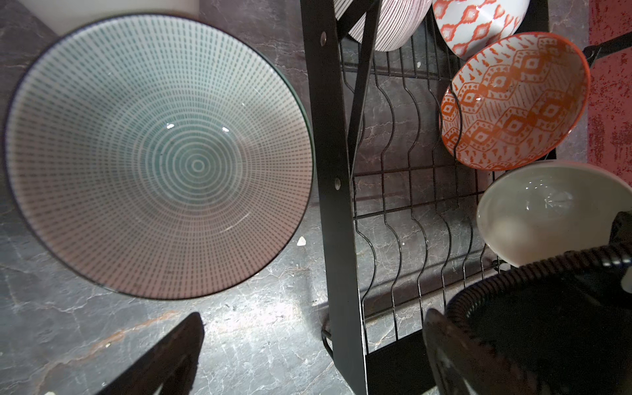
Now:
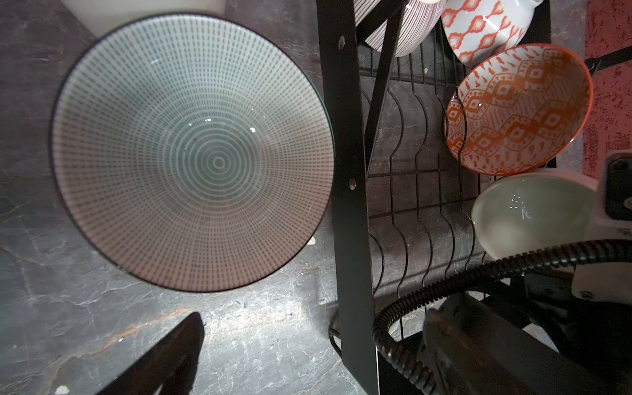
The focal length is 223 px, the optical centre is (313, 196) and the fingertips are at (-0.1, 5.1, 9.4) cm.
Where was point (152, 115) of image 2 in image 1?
[124, 119]
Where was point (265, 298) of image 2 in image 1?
[255, 300]
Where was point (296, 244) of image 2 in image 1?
[274, 248]
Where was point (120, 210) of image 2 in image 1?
[88, 217]
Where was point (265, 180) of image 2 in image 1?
[246, 182]
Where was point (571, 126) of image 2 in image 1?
[569, 116]
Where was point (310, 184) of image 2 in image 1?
[290, 186]
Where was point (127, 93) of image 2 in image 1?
[92, 98]
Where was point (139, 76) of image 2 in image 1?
[103, 80]
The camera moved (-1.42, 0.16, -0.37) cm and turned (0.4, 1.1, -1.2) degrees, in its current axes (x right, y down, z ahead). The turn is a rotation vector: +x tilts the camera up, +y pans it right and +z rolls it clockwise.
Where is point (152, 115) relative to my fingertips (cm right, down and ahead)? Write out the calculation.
Match in image 1: (124, 119)
Lens distortion: small
Corrected for the turn = (124, 119) rotated by (-0.4, -1.1, 1.2) degrees = (119, 115)
Shift in x = 119 - 152 = -33 px
Pixels from centre = 119 - 313 = -194 px
Depth = (focal length * move right - pixels from centre * move ahead) / shift = (223 * (-1.42) - (-194) * (-0.37)) / (-33) = (-316.66 - 71.78) / (-33) = -388.44 / (-33) = 11.8 cm
Right of the camera: about -8.5 cm
Down from the camera: about -4.0 cm
Offset = (right, down, depth) - fingertips = (-8.5, -4.0, 11.8) - (-0.1, 5.1, 9.4) = (-8.4, -9.1, 2.4) cm
Between the fingers? no
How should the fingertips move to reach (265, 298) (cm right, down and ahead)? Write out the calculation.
Match in image 1: (255, 300)
Lens distortion: small
Corrected for the turn = (255, 300) rotated by (-0.4, -1.1, 1.2) degrees = (248, 301)
Shift in x = 248 - 265 = -17 px
Pixels from centre = 248 - 313 = -65 px
Depth = (focal length * move right - pixels from centre * move ahead) / shift = (223 * (-1.42) - (-65) * (-0.37)) / (-17) = (-316.66 - 24.05) / (-17) = -340.71 / (-17) = 20.0 cm
Right of the camera: about -4.3 cm
Down from the camera: about 8.6 cm
Offset = (right, down, depth) - fingertips = (-4.3, 8.6, 20.0) - (-0.1, 5.1, 9.4) = (-4.2, 3.5, 10.6) cm
Between the fingers? no
